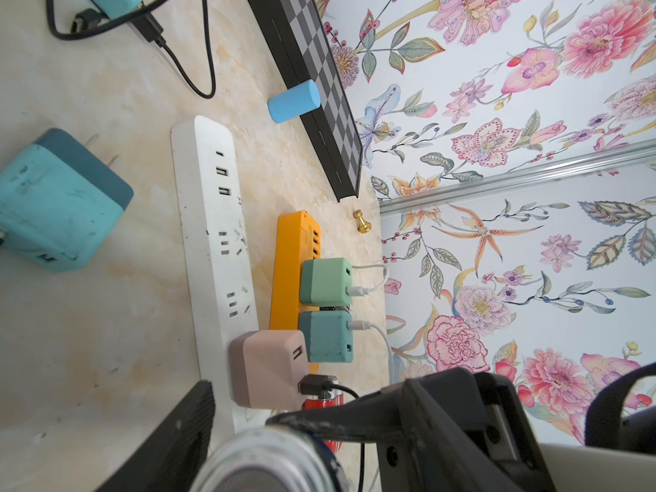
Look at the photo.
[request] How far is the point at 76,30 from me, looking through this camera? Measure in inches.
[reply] I'd say 5.5 in.
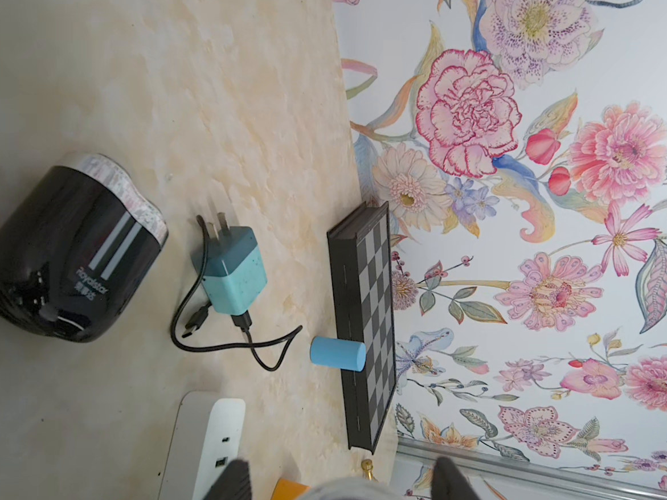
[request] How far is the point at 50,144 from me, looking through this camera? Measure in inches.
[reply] I'd say 6.8 in.
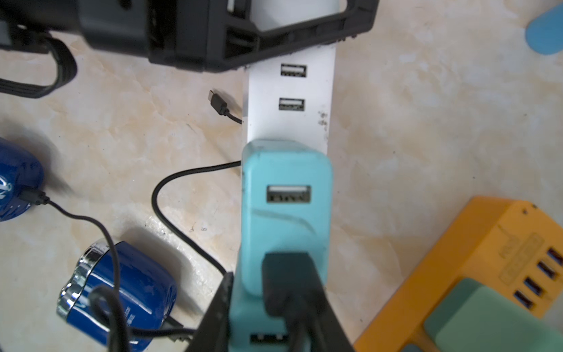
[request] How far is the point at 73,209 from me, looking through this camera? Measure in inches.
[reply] I'd say 7.0 in.
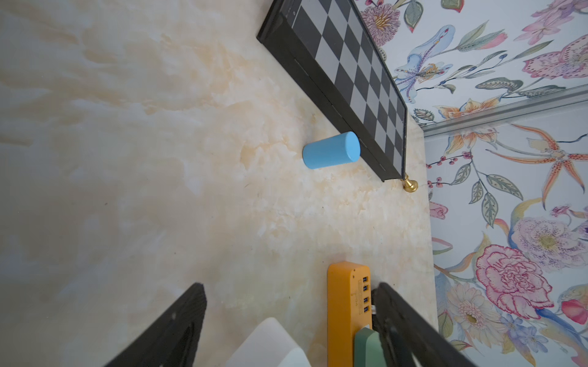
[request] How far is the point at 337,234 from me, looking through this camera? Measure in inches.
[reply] I'd say 10.7 in.
